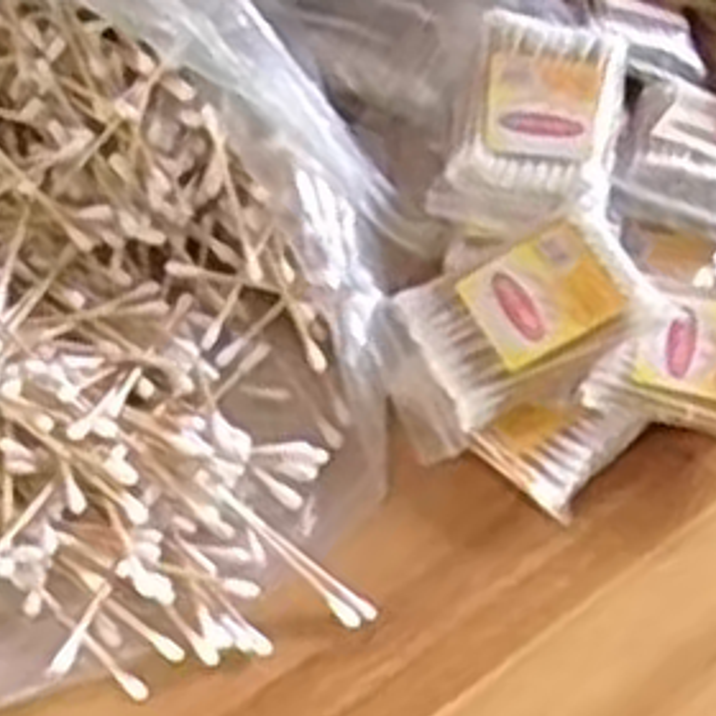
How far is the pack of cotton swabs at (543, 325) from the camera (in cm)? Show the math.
Endpoints: (390, 391), (630, 262)
Real size ~ 9.2 cm
Size in the image = sqrt((630 - 390)**2 + (391 - 262)**2) = 272 px
Focal length ~ 1660 px
Distance from the camera = focal length * real size / size in the image = 1660 * 9.2 / 272 = 56.1 cm
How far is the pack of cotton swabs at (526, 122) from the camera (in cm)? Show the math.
Endpoints: (557, 24), (500, 236)
Real size ~ 7.9 cm
Size in the image = sqrt((557 - 500)**2 + (236 - 24)**2) = 220 px
Distance from the camera = focal length * real size / size in the image = 1660 * 7.9 / 220 = 59.6 cm
